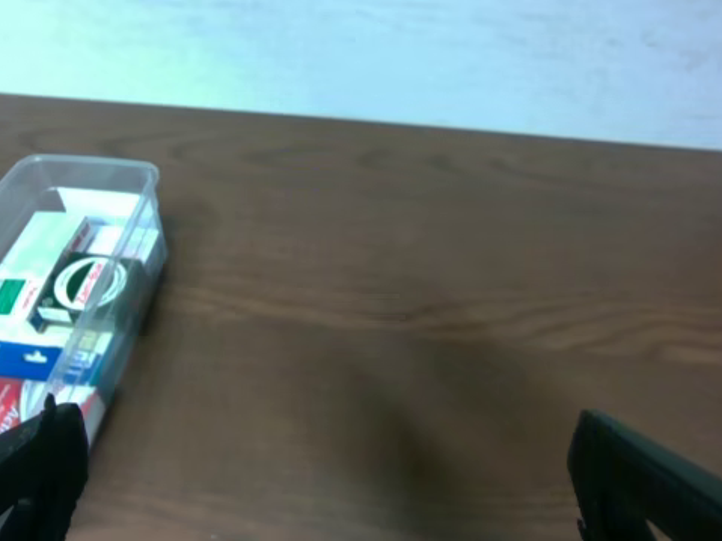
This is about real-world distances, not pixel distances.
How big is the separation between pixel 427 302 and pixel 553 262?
0.493 feet

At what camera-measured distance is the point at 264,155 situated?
61.6 cm

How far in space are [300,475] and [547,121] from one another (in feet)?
1.815

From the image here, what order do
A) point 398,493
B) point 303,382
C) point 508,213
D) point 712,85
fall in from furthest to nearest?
1. point 712,85
2. point 508,213
3. point 303,382
4. point 398,493

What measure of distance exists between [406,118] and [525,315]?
1.098 ft

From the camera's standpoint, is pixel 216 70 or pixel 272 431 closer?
pixel 272 431

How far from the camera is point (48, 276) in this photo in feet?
1.282

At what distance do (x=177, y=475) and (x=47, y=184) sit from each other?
298 millimetres

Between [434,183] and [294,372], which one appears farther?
[434,183]

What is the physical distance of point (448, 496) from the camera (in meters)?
0.361

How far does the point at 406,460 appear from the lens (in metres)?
0.376

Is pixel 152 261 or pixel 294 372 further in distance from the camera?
pixel 152 261

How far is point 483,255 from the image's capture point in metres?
0.526

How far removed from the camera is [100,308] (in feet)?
1.237

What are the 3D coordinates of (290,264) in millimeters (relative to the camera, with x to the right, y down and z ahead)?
(-73, -6, 498)

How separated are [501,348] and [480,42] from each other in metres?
0.373

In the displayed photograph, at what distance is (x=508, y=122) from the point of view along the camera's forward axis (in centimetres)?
67.4

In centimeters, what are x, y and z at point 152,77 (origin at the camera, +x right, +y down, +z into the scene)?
(-28.4, -26.3, 64.4)

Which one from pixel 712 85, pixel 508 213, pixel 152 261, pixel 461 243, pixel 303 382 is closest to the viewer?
pixel 303 382

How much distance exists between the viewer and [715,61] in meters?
0.598

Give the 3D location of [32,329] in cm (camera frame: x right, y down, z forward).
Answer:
(-26.1, 4.7, 36.9)

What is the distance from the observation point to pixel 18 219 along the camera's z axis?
1.373 feet

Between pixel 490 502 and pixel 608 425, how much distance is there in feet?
1.018
